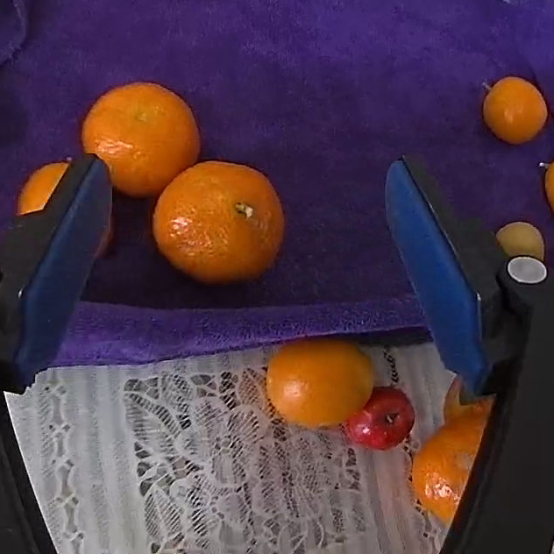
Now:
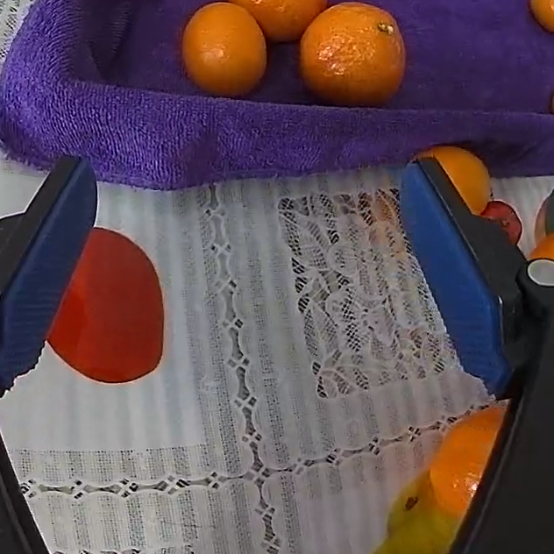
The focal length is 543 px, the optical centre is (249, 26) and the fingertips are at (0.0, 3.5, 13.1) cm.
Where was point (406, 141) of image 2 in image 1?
[264, 338]
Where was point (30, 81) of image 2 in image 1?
out of view
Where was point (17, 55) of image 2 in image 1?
out of view
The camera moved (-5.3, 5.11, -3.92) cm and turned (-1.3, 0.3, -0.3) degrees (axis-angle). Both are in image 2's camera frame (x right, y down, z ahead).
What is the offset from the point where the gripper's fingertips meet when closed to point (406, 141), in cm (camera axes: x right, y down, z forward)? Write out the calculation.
Same point in image 1: (264, 338)
Lens distortion: too large to triangulate
Estimated depth ~ 18.7 cm
Right of the camera ~ 5.7 cm
Down from the camera ~ 4.2 cm
From the fingertips = (right, down, depth) - fingertips = (5.7, 4.2, 18.7) - (0.0, 3.5, 13.1) = (5.7, 0.7, 5.6) cm
Would closing now pinch that exact spot? no
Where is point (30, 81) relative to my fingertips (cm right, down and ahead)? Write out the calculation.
Same point in image 1: out of view, so can't triangulate
Estimated depth ~ 16.3 cm
Right of the camera ~ -7.0 cm
Down from the camera ~ 1.8 cm
From the fingertips = (right, down, depth) - fingertips = (-7.0, 1.8, 16.3) - (0.0, 3.5, 13.1) = (-7.0, -1.7, 3.2) cm
Would closing now pinch that exact spot? no
